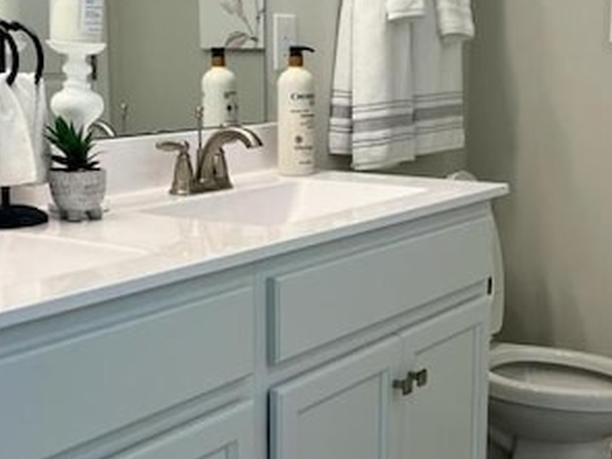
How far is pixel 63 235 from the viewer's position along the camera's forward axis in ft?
4.86

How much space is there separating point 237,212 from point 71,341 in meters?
0.88

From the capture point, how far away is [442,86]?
2592mm

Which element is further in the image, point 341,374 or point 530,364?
point 530,364

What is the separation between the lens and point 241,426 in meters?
1.41

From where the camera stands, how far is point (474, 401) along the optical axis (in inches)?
80.1

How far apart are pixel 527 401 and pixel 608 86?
3.21ft

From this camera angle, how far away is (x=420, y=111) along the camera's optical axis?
2.52m

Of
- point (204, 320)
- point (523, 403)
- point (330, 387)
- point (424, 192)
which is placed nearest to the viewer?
point (204, 320)

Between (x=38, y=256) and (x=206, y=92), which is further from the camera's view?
(x=206, y=92)

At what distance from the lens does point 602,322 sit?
2928 mm

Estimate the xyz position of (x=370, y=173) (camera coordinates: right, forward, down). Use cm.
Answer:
(16, 246, -14)

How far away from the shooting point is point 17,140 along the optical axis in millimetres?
1522

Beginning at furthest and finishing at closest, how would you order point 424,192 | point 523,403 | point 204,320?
point 523,403 → point 424,192 → point 204,320

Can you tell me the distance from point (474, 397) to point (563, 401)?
389 mm

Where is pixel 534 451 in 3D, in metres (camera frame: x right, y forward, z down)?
(0.56, 2.48, 0.55)

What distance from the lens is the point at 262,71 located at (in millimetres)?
2281

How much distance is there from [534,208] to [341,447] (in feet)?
5.09

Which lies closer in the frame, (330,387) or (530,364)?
(330,387)

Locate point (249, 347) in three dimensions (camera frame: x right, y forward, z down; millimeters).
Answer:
(-80, 1414, 168)

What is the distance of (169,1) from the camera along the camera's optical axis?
80.6 inches

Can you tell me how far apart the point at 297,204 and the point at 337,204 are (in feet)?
0.32

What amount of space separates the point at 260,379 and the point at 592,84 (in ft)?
5.77
